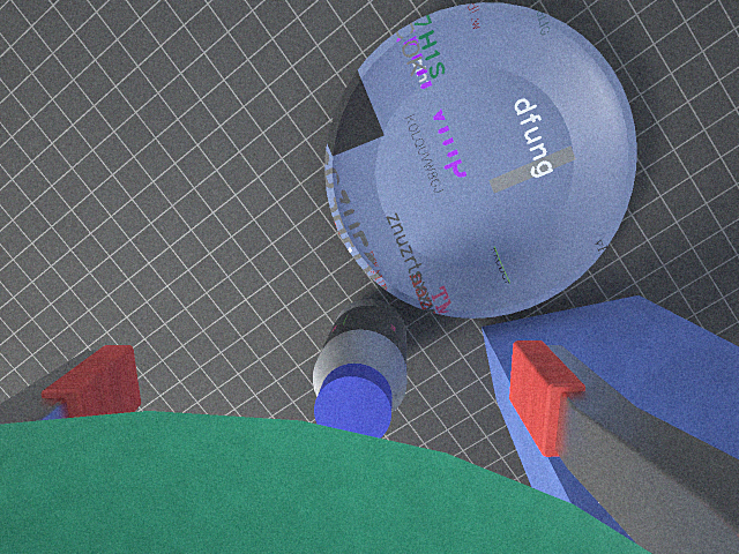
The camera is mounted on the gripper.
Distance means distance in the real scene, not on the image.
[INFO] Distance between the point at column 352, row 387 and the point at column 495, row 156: 6 in
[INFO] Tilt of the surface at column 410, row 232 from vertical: 90°
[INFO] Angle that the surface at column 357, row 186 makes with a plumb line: 60°
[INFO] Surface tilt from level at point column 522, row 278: 30°
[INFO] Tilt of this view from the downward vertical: 13°
